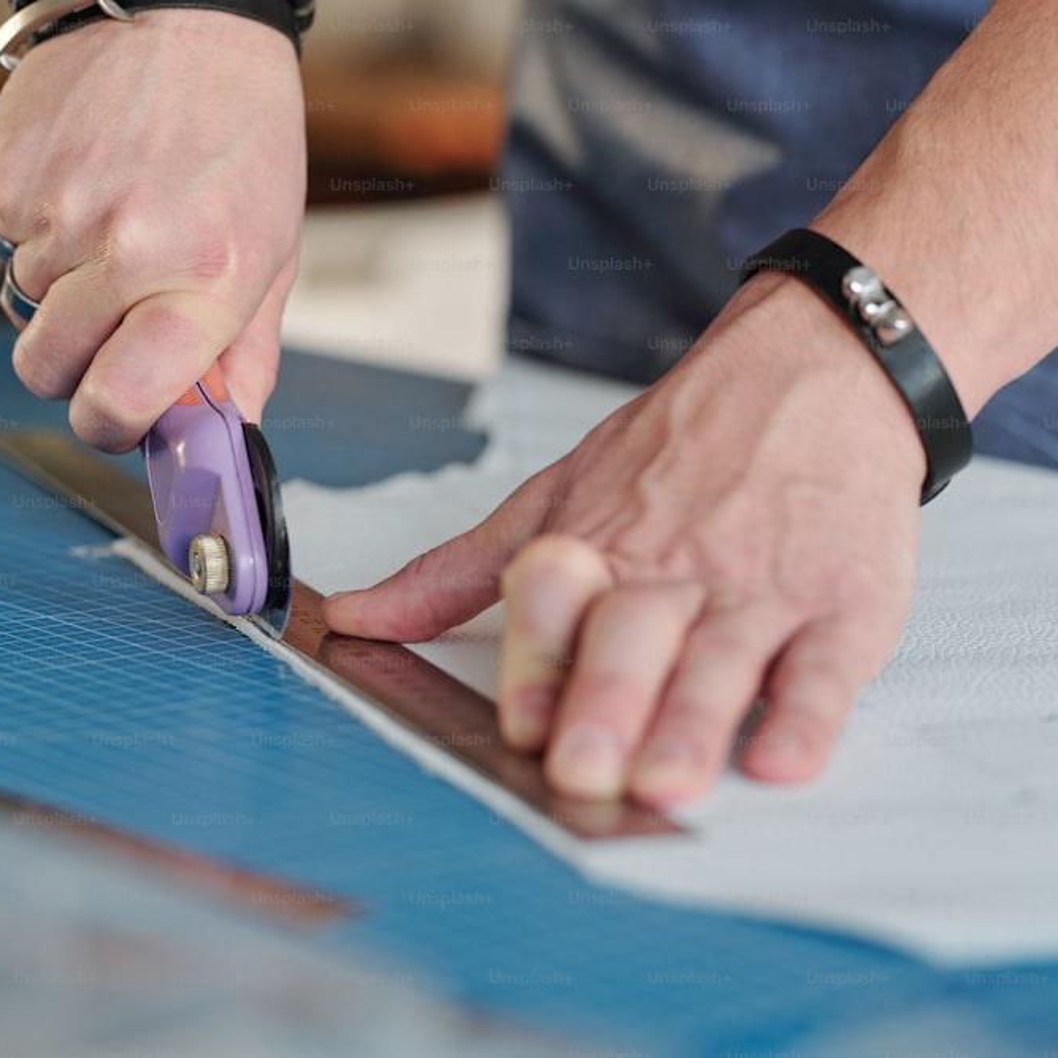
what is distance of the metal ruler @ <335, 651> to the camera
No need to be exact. approx. 66cm
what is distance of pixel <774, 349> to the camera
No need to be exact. approx. 64cm
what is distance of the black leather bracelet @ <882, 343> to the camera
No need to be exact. approx. 63cm
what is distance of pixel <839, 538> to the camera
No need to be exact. approx. 61cm
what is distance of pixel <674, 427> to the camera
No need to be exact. approx. 64cm
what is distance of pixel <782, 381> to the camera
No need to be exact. approx. 64cm
